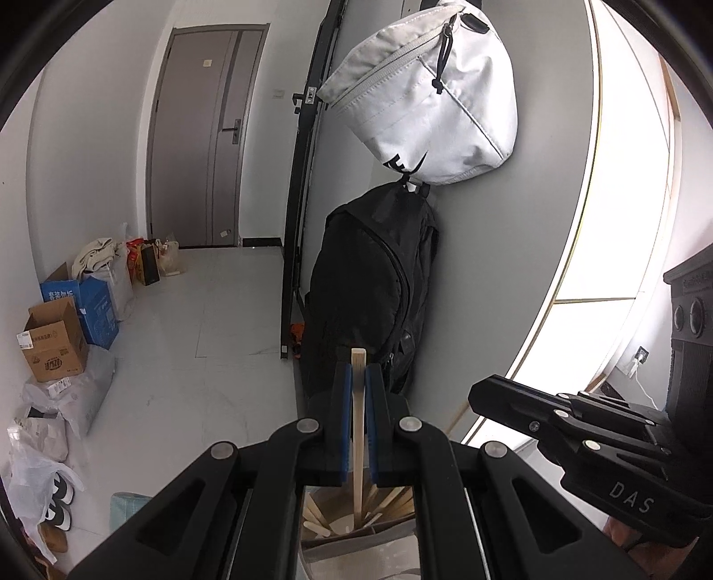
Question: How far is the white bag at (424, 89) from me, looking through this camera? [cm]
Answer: 20.7cm

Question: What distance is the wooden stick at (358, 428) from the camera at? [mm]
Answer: 118mm

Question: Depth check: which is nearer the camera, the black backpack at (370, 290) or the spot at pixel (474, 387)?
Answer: the spot at pixel (474, 387)

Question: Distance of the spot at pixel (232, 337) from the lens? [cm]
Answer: 115.1cm

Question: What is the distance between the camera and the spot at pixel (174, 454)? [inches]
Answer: 23.8in

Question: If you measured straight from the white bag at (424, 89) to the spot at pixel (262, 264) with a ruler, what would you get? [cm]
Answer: 185.8cm

